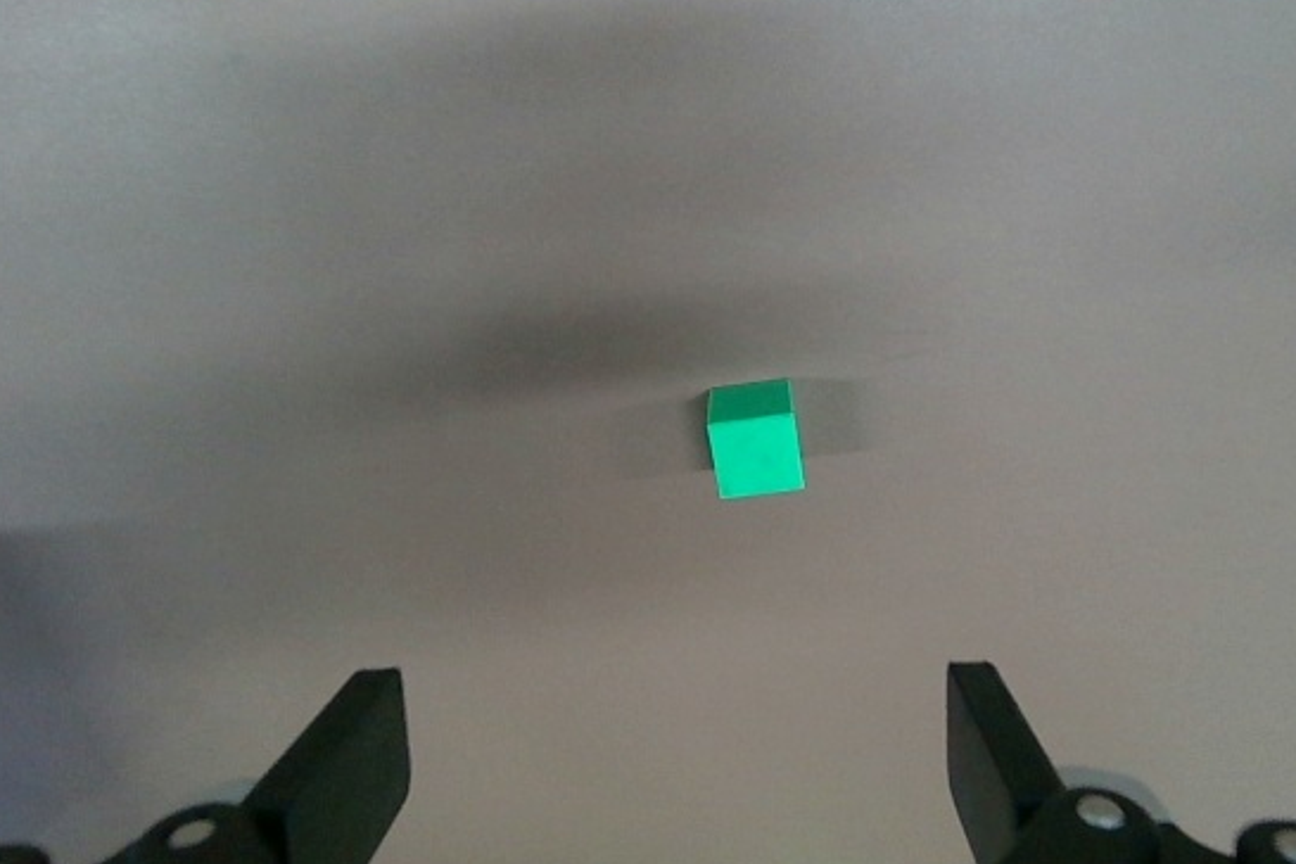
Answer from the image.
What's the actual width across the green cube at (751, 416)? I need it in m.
around 0.036 meters
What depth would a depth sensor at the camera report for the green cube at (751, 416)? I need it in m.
around 0.371 meters
